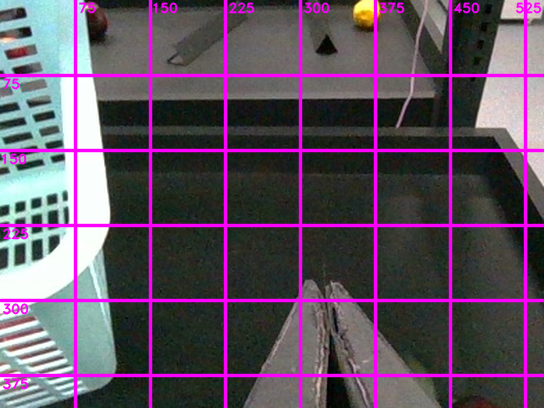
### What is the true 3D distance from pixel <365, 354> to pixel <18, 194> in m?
0.474

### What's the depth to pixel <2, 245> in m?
0.460

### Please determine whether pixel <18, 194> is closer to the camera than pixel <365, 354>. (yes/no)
no

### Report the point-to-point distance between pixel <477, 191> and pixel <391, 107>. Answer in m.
0.194

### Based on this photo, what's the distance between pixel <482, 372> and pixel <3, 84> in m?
0.513

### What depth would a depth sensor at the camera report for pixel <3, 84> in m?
0.429

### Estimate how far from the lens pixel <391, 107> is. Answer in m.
0.893

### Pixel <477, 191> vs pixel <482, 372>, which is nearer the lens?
pixel <482, 372>

